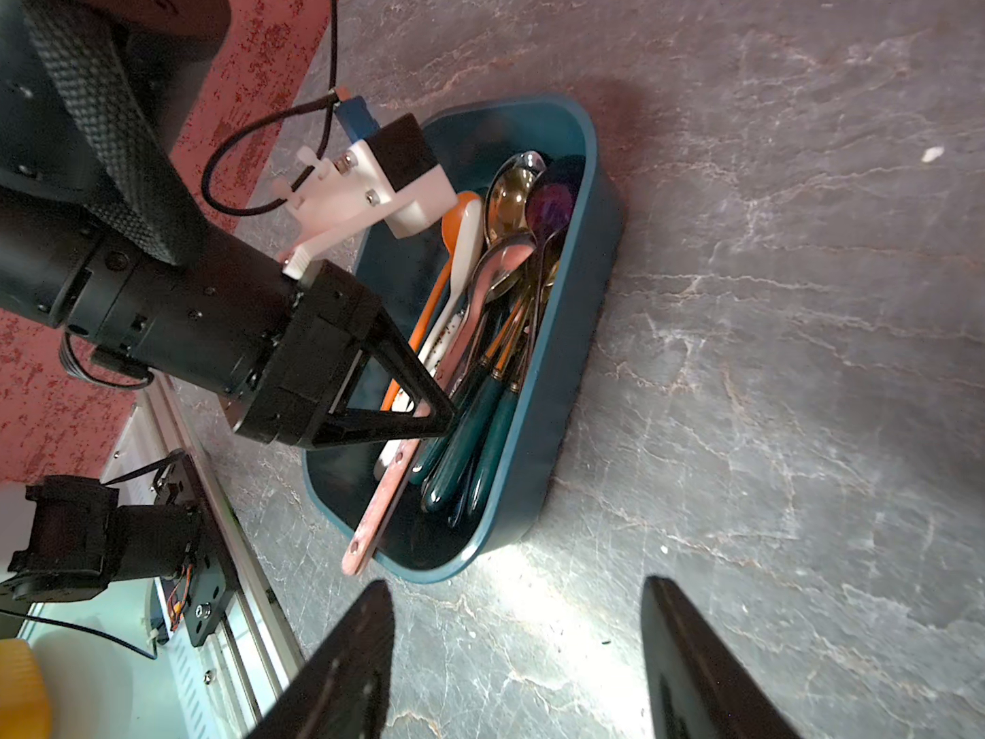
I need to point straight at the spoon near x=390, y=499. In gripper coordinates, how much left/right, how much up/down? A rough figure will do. Left: 66 mm, down: 82 mm
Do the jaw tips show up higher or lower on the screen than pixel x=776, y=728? Higher
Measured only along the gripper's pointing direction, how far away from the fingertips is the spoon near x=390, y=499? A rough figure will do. Approximately 115 mm
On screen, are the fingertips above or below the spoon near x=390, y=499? Below
